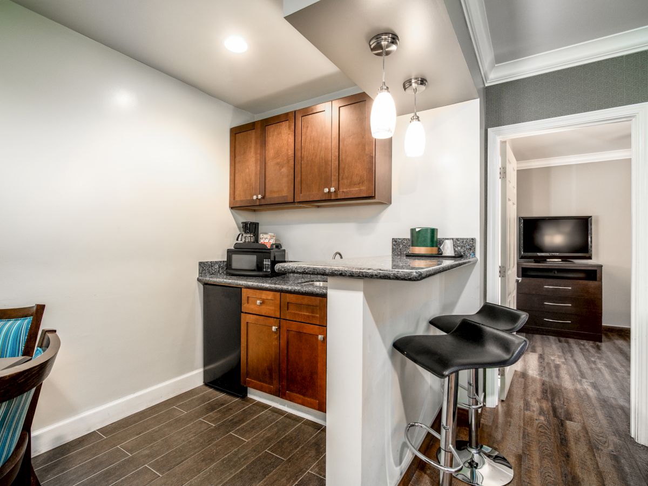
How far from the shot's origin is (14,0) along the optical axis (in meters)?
1.71

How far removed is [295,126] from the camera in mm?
2656

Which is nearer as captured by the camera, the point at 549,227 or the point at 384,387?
the point at 384,387

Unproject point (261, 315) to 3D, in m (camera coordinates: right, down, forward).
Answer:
(-0.45, 0.53, 2.26)

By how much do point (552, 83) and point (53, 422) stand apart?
12.6ft

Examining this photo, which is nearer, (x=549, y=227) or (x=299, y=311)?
(x=299, y=311)

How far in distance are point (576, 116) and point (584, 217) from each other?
3.15 metres

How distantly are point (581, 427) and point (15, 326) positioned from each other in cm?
327

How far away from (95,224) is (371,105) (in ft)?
6.81

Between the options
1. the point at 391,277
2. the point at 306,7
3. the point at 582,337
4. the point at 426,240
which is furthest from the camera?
the point at 582,337

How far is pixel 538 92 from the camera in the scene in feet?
7.22

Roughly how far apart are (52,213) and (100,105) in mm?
775

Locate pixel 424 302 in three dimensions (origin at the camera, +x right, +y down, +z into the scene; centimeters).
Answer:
(59, 35, 183)

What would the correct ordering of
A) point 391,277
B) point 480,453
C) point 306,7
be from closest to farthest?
point 391,277
point 306,7
point 480,453

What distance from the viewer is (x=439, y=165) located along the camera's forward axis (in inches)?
91.7

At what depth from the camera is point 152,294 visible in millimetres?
2359

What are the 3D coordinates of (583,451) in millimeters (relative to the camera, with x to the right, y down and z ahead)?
(1494, 1202, 1797)

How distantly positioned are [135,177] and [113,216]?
1.06 ft

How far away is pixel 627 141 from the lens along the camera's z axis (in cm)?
384

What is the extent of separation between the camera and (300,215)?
3.07 meters

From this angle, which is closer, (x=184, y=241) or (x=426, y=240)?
(x=426, y=240)

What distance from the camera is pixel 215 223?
9.42ft

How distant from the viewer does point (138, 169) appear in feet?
7.47
